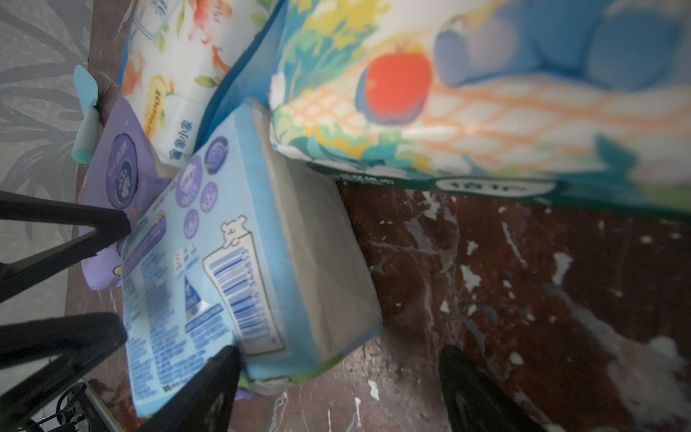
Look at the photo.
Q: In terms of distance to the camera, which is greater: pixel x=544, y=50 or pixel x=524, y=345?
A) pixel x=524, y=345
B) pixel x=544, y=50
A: A) pixel x=524, y=345
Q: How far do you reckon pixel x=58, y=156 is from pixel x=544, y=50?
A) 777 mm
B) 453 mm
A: A) 777 mm
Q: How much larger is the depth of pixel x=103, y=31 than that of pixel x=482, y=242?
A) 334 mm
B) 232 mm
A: A) 334 mm
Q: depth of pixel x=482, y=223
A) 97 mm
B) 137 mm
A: A) 97 mm
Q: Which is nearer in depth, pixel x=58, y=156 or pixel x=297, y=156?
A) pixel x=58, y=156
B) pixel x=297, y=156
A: B) pixel x=297, y=156
